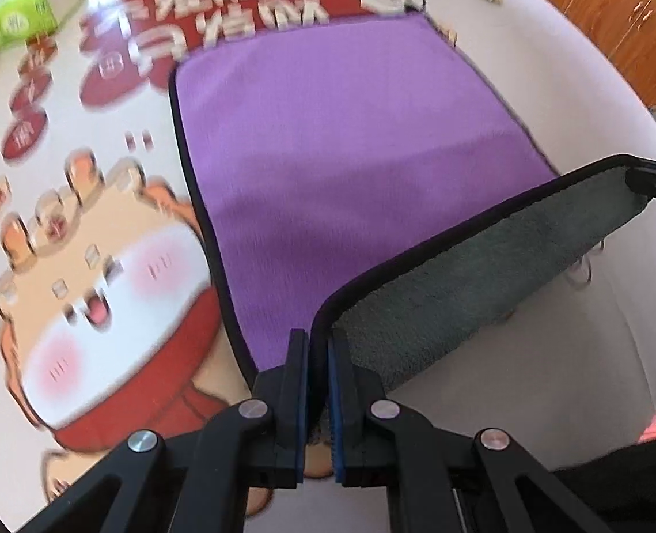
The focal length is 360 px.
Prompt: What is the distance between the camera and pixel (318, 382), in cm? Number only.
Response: 10.3

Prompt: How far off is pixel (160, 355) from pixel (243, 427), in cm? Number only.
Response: 14.0

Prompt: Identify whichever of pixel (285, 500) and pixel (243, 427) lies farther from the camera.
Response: pixel (285, 500)

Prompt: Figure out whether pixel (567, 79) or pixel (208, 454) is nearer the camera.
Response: pixel (208, 454)

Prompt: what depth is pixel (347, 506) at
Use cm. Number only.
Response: 16.8

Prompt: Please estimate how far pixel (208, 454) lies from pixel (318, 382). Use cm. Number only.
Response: 4.9

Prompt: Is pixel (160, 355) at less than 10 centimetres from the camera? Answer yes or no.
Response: no

